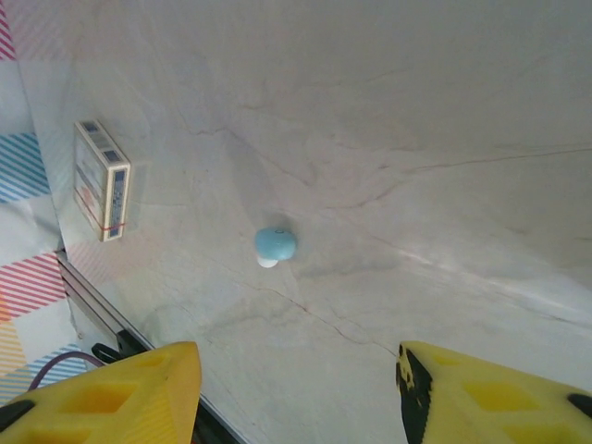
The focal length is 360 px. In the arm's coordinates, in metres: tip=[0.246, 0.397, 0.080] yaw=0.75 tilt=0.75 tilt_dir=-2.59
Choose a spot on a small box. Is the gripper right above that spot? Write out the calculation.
Small box: pixel (102, 168)
Spot straight below the gripper: (413, 272)
Offset right in the picture ≈ -0.240 m
Offset up in the picture ≈ 0.017 m
Picture right, in the arm's axes = (cos(yaw), sin(yaw)) = (cos(0.75), sin(0.75)) = (0.732, 0.682)
Picture up, in the arm's axes = (-sin(yaw), cos(yaw)) = (-0.682, 0.732)
Move = offset right * picture right + offset up * picture up = -0.240 * (0.732, 0.682) + 0.017 * (-0.682, 0.732) = (-0.187, -0.151) m
Target = tip + move = (0.246, 0.397) + (-0.187, -0.151) = (0.059, 0.246) m
Length of the move = sqrt((-0.187)^2 + (-0.151)^2) = 0.240 m
Lined up (within 0.02 m)? 0.240 >= 0.02, so no
